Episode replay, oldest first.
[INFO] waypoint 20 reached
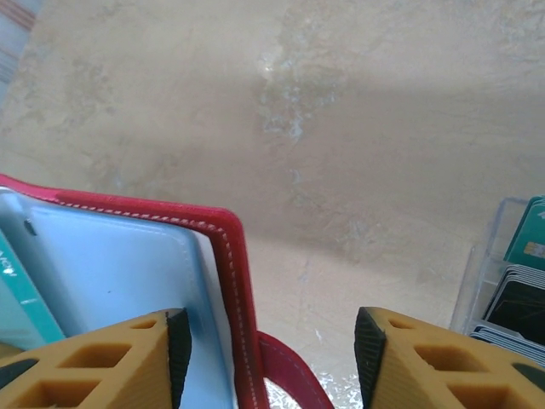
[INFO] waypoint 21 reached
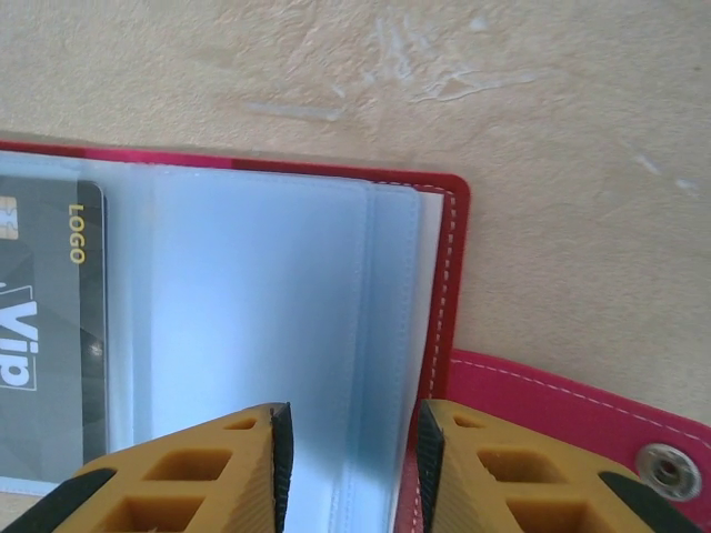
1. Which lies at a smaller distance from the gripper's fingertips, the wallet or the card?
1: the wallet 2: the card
1
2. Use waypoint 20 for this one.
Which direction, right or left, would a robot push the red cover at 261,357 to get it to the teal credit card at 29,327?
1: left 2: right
1
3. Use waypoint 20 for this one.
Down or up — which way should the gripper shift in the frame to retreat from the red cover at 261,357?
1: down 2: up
2
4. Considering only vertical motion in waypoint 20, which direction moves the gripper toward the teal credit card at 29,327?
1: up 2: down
2
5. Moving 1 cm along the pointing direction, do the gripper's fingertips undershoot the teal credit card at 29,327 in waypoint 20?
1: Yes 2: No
1
